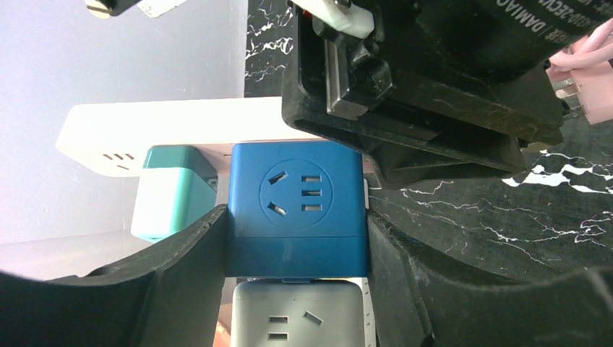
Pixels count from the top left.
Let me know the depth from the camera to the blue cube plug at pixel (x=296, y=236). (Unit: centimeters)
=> approx. 12.5 centimeters
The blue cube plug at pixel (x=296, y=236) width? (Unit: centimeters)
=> approx. 5.5 centimeters
